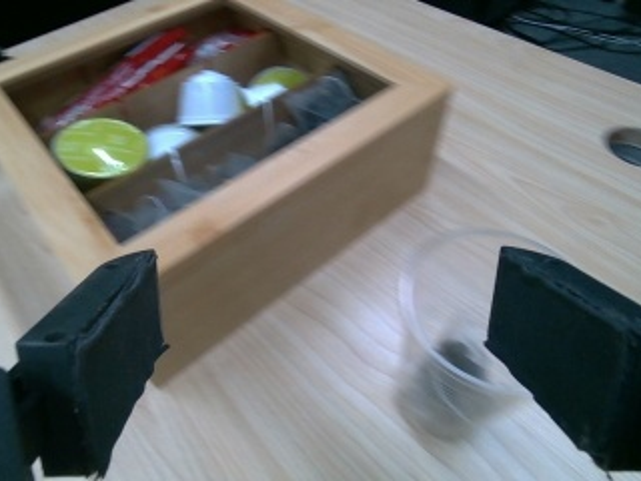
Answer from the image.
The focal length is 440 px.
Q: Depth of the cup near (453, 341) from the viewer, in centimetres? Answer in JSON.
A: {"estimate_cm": 25.1}
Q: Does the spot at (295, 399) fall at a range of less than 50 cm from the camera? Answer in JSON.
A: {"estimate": true}
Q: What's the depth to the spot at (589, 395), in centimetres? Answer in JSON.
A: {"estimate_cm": 7.3}
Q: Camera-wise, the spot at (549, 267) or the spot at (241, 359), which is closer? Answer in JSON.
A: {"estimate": "spot at (549, 267)"}
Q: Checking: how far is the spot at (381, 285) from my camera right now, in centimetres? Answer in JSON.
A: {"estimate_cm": 27.7}
